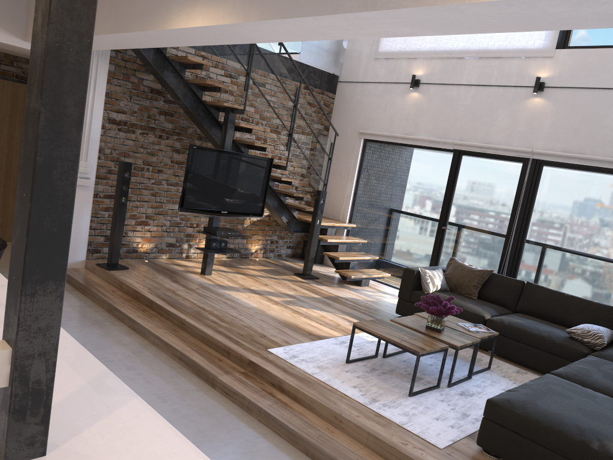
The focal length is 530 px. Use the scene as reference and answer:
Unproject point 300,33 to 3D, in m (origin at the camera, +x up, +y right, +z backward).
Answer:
(1.10, -0.03, -2.87)

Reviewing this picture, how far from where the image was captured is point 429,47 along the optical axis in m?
7.22

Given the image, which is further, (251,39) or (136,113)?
(136,113)

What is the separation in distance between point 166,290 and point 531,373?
12.0 feet

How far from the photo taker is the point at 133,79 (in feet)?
19.9

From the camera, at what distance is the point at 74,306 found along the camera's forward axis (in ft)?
16.8

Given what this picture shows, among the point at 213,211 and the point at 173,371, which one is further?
the point at 213,211

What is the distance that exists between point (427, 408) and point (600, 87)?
165 inches

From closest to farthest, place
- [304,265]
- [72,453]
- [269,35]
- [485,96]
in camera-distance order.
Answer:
[72,453]
[269,35]
[485,96]
[304,265]

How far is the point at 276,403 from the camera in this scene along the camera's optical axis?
3.64 metres

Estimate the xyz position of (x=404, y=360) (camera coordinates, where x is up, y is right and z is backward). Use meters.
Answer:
(-1.07, 0.86, -4.65)

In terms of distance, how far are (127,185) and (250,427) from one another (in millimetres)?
3427

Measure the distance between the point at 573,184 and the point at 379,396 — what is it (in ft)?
12.3

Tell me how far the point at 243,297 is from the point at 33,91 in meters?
4.65

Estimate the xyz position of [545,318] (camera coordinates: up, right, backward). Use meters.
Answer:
(-0.84, 2.50, -5.56)

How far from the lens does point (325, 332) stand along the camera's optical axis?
5.06 metres

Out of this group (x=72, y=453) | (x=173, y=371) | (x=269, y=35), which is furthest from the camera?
(x=173, y=371)

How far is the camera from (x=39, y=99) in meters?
1.17

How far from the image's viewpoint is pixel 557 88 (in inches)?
239

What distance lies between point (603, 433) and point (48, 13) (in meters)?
3.23

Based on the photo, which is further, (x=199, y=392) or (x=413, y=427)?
(x=199, y=392)

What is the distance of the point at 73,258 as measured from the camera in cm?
605

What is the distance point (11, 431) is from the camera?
1.28 metres
